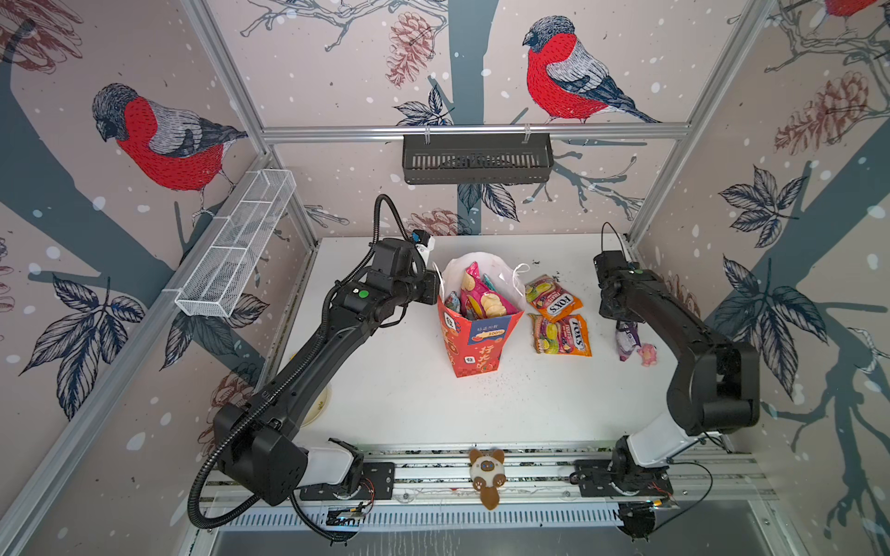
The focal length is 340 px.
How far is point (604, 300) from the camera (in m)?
0.734
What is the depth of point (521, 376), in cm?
90.7
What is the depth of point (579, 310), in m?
1.029
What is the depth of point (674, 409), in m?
0.500
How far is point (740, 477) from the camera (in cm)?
75.9
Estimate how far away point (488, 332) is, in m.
0.754
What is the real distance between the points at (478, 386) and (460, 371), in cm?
6.5
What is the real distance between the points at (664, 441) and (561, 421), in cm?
30.6
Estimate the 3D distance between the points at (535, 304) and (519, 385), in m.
0.249
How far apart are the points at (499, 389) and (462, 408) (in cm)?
10.9
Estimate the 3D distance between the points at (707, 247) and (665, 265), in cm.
22.3
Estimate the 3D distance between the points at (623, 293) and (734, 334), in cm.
40.2
